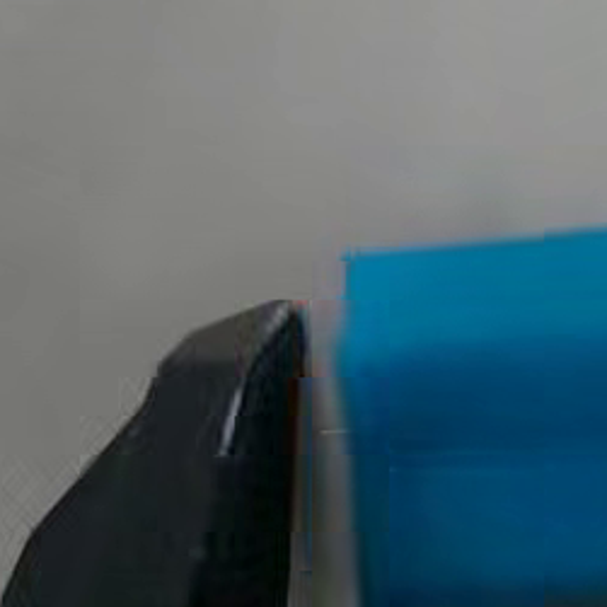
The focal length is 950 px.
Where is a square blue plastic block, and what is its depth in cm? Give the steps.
Position in the image: (530, 412)
Opposite edges: (521, 237), (550, 603)
Span in pixels = √((550 − 521)² + (603 − 237)²) = 367 px
Actual span ≈ 3.3 cm
Distance from the camera = focal length × actual span ÷ span in pixels = 950 × 3.3 ÷ 367 = 8.5 cm
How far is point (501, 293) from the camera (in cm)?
8.4
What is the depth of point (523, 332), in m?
0.08
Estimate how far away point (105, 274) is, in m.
0.11
